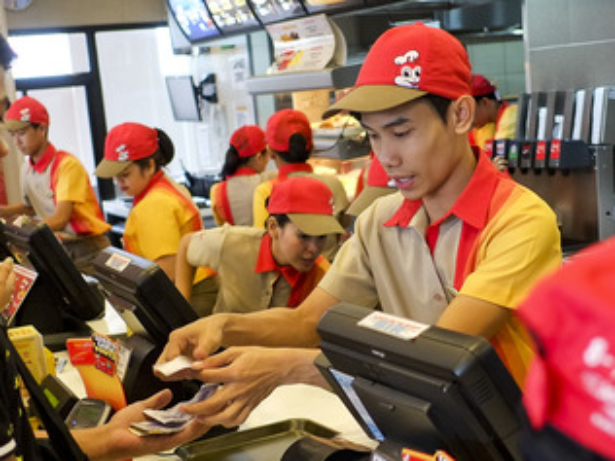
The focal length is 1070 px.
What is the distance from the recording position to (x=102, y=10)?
10268mm

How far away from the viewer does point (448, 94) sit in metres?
2.19

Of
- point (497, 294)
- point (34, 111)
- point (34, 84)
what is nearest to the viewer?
point (497, 294)

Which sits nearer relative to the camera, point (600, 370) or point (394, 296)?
point (600, 370)

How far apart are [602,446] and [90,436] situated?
162 cm

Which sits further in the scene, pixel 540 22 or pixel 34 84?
pixel 34 84

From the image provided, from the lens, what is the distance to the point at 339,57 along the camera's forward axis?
606 cm

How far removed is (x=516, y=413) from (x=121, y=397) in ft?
4.65

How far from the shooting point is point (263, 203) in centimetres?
497

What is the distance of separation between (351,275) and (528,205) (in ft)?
1.74

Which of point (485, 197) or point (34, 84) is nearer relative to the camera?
point (485, 197)

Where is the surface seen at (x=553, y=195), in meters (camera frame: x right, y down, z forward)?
(1.04, -0.15, 4.46)

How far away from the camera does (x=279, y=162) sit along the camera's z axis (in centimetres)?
526

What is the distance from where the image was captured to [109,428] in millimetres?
2091

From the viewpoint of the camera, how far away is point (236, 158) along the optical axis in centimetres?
591

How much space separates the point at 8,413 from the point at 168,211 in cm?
344

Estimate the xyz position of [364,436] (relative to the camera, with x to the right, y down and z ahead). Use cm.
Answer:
(13, 47, 240)

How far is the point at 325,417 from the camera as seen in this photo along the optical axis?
102 inches

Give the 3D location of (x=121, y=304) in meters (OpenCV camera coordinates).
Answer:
(-0.43, 0.17, 2.53)

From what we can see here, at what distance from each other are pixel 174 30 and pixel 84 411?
19.7 ft

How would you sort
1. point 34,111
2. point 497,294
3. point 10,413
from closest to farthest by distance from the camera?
point 10,413
point 497,294
point 34,111

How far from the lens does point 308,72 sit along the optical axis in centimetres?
615

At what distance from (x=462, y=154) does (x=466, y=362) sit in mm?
1140
